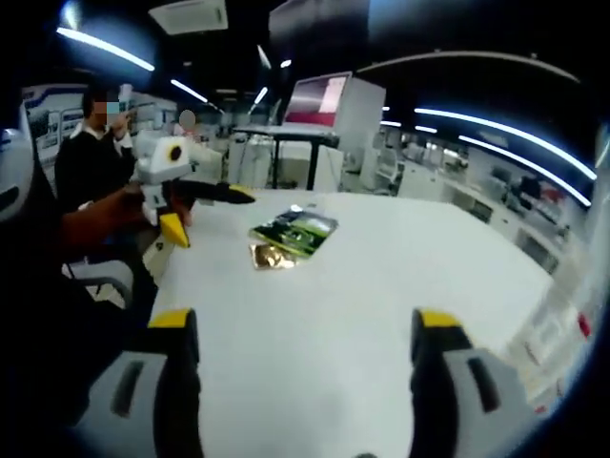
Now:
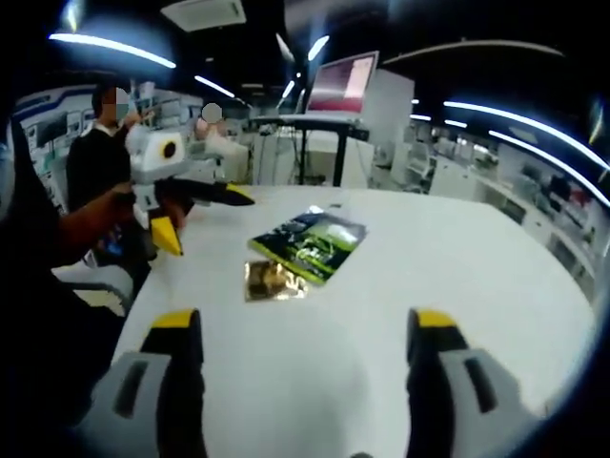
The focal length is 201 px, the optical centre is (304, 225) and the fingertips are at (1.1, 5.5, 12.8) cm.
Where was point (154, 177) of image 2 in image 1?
[162, 179]
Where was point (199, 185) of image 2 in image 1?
[204, 186]
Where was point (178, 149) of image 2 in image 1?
[183, 153]
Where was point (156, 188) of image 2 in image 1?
[164, 188]
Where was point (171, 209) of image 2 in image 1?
[177, 207]
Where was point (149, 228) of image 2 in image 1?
[157, 224]
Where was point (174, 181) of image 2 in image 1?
[180, 182]
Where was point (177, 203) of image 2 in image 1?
[182, 202]
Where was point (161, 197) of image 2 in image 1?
[168, 196]
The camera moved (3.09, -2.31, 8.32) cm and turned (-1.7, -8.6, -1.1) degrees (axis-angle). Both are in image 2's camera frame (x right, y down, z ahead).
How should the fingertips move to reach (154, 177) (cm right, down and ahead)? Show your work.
In image 1: (162, 179)
Lens distortion: too large to triangulate
Depth by eye ≈ 20.5 cm
Right of the camera ≈ -19.7 cm
Down from the camera ≈ -6.3 cm
From the fingertips = (right, down, depth) - fingertips = (-19.7, -6.3, 20.5) - (1.1, 5.5, 12.8) = (-20.8, -11.8, 7.7) cm
Is that point where the fingertips would close? no
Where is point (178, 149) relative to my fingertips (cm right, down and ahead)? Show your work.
In image 1: (183, 153)
Lens distortion: too large to triangulate
Depth by eye ≈ 22.0 cm
Right of the camera ≈ -17.1 cm
Down from the camera ≈ -10.4 cm
From the fingertips = (right, down, depth) - fingertips = (-17.1, -10.4, 22.0) - (1.1, 5.5, 12.8) = (-18.2, -15.9, 9.2) cm
Is that point where the fingertips would close? no
